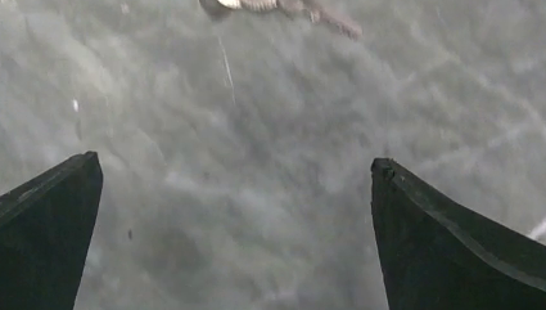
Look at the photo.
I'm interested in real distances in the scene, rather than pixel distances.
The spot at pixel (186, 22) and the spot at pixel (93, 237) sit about 7.9 centimeters from each other.
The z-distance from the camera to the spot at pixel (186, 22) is 17.4 centimeters.
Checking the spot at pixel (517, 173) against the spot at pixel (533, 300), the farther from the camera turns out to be the spot at pixel (517, 173).
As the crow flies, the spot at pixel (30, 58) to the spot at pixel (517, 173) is 16.3 centimeters.
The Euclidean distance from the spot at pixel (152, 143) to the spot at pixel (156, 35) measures 3.5 centimeters.
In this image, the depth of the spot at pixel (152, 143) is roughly 18.3 centimeters.
